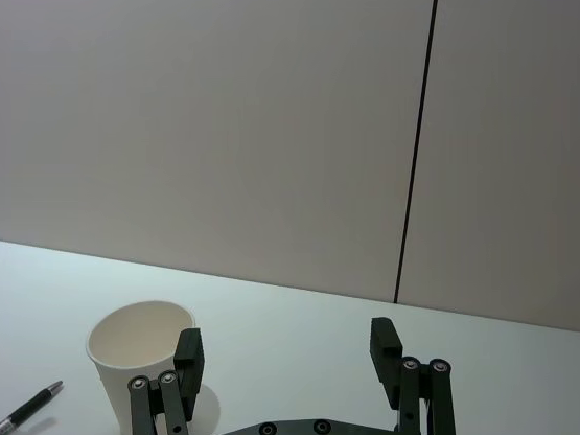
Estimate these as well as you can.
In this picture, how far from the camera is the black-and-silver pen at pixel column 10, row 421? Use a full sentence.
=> The distance between the lens and the black-and-silver pen at pixel column 10, row 421 is 15.1 in.
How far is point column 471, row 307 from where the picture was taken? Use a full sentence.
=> The distance between the lens and point column 471, row 307 is 21.7 in.
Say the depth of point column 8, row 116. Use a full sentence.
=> From the lens, point column 8, row 116 is about 24.3 in away.
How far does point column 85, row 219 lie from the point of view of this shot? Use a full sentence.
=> The z-distance from the camera to point column 85, row 219 is 26.1 in.
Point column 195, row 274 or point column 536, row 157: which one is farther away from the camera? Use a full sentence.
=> Looking at point column 195, row 274 and point column 536, row 157, the one further back is point column 195, row 274.
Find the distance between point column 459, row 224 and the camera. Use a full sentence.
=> The distance between the camera and point column 459, row 224 comes out to 20.0 in.
